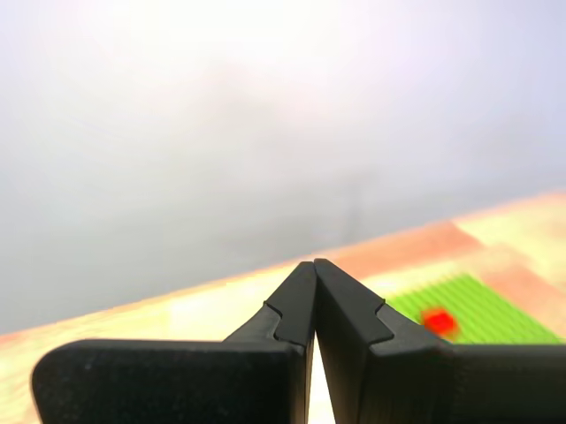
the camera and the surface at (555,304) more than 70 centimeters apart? no
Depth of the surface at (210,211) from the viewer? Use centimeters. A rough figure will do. Maybe 102 centimeters.
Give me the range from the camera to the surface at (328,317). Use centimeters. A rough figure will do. That's 8 centimeters.
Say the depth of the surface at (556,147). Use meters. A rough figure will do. Depth: 1.44 meters.
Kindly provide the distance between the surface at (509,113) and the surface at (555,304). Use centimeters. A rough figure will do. 105 centimeters or so.
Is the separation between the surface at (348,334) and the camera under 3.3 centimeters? no
